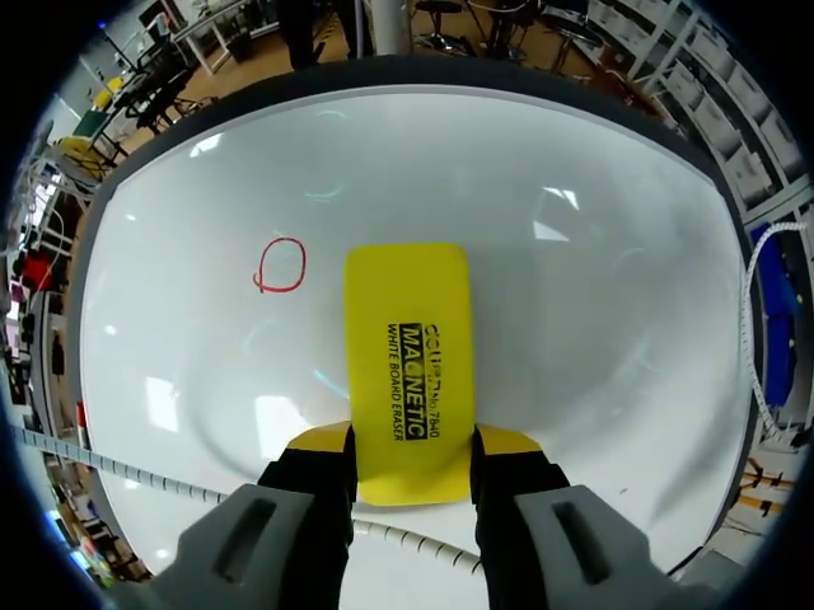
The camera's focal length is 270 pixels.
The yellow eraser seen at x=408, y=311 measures 4 centimeters across.
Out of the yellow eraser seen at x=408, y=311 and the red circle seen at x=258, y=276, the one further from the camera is the red circle.
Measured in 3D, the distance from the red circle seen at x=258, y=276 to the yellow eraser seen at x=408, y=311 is 10 centimeters.
